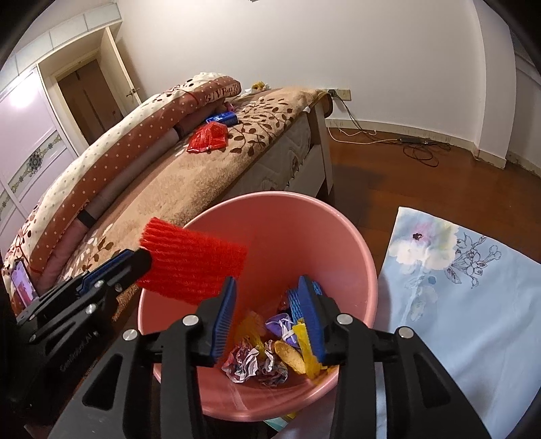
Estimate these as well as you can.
Question: I'm trying to tell which is farther from the camera, the surface at <304, 215> or the pink bucket at <355, 243>. Return JSON.
Answer: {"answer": "surface at <304, 215>"}

Question: Which sits in front relative to the camera, the yellow wrapper at <304, 351> or the surface at <126, 134>? Return JSON.
Answer: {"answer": "yellow wrapper at <304, 351>"}

Question: Please estimate how far the pink bucket at <355, 243> lies from the surface at <116, 157>. I need it in millimeters. Return JSON.
Answer: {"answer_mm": 505}

Question: How far does the surface at <390, 247> lie from the point of view of this shot, in millimeters? Return JSON.
Answer: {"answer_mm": 182}

